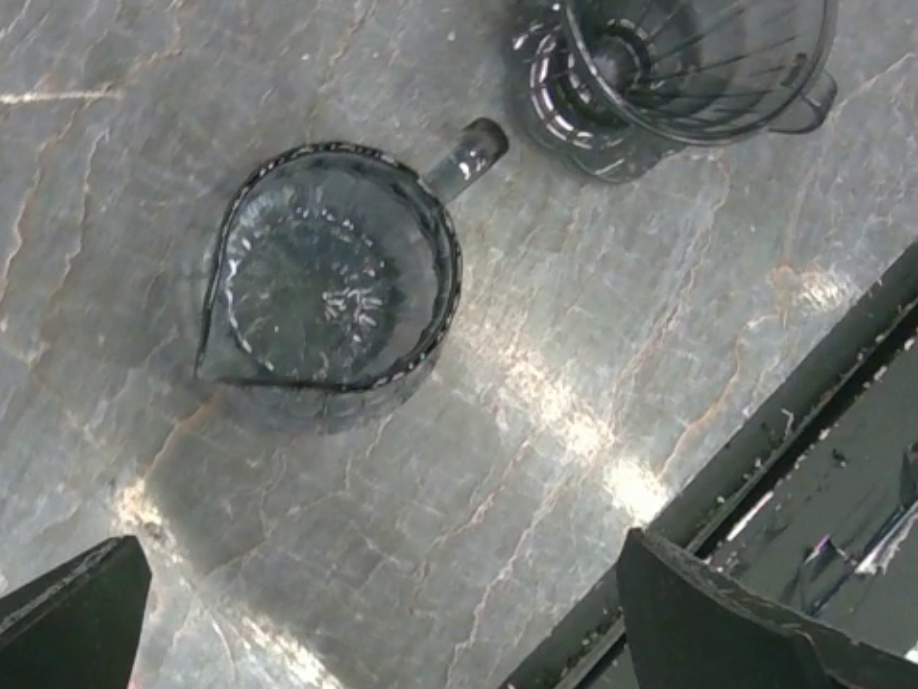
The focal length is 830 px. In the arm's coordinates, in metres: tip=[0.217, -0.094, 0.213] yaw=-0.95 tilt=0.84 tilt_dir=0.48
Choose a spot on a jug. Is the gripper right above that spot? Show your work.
Jug: at (333, 285)
Where the gripper would land: (309, 472)
Error right in the image ≈ 0.010 m
Error up in the image ≈ 0.079 m
Image right, in the arm's axes = (cos(yaw), sin(yaw)) = (cos(-0.95), sin(-0.95)) = (0.582, -0.813)
Image up, in the arm's axes = (-sin(yaw), cos(yaw)) = (0.813, 0.582)
Move = error right × image right + error up × image up = 0.010 × (0.582, -0.813) + 0.079 × (0.813, 0.582) = (0.070, 0.038) m
Target = tip + move = (0.217, -0.094) + (0.070, 0.038) = (0.287, -0.056) m
Distance to move = √(0.070² + 0.038²) = 0.080 m
Lined up (within 0.02 m)? 0.080 ≥ 0.02, so no
